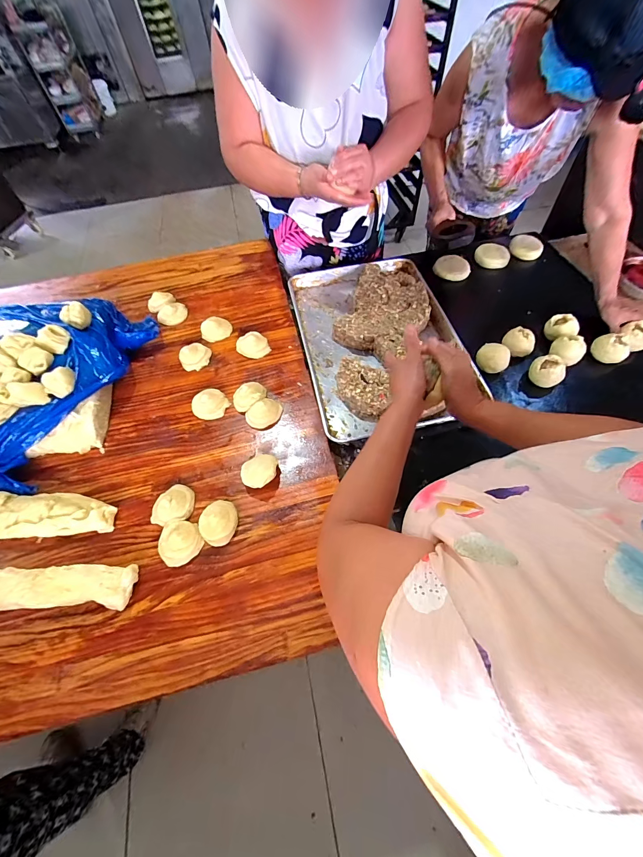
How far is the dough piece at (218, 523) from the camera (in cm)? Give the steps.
Opposite edges: (218, 500), (218, 547)
Real size ≈ 9.3 cm
Size in pixels = 547 - 500 = 47 px
Focal length ≈ 330 px
Depth = focal length × real size / size in pixels = 330 × 9.3 / 47 = 65.3 cm
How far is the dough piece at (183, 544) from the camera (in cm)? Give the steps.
Opposite edges: (179, 520), (179, 567)
Real size ≈ 9.0 cm
Size in pixels = 567 - 520 = 47 px
Depth = focal length × real size / size in pixels = 330 × 9.0 / 47 = 63.2 cm
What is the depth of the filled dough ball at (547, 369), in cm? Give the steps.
Opposite edges: (528, 371), (566, 371)
Real size ≈ 9.5 cm
Size in pixels = 566 - 528 = 38 px
Depth = focal length × real size / size in pixels = 330 × 9.5 / 38 = 82.5 cm
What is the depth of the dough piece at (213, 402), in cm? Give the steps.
Opposite edges: (191, 404), (230, 404)
Real size ≈ 9.4 cm
Size in pixels = 230 - 191 = 39 px
Depth = focal length × real size / size in pixels = 330 × 9.4 / 39 = 79.5 cm
